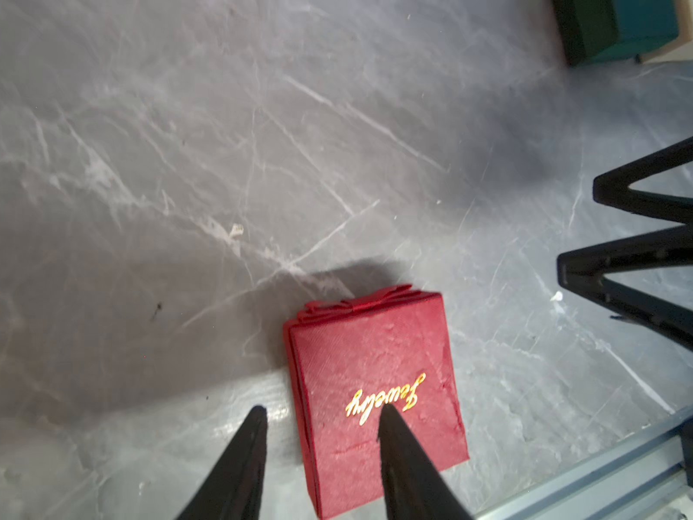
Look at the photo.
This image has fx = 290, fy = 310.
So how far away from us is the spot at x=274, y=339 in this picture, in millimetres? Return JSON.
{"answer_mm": 164}

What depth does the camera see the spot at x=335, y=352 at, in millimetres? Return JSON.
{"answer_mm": 140}

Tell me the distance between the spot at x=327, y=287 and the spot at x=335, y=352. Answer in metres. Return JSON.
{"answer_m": 0.045}

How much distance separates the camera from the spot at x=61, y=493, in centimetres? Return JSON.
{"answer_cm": 12.6}

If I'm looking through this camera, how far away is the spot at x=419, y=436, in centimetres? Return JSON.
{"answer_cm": 15.4}

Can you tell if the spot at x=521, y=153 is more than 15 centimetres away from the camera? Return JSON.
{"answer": true}

